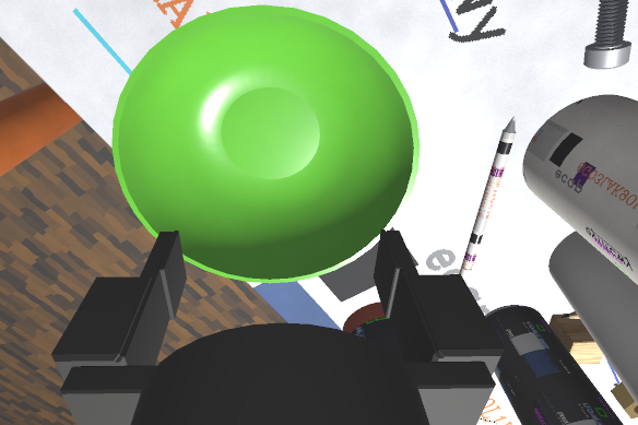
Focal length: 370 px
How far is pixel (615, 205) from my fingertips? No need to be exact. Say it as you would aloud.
sixteen centimetres
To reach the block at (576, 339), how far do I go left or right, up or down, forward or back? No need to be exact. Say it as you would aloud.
right: twenty-two centimetres, then down: sixteen centimetres, then forward: eight centimetres
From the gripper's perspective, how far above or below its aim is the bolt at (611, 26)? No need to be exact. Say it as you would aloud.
up: six centimetres
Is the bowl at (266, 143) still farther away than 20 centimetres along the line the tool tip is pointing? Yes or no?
no
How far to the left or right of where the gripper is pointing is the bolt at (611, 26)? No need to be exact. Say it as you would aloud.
right: seventeen centimetres
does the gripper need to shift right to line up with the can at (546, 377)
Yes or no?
yes
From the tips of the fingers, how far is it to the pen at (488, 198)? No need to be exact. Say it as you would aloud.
eighteen centimetres
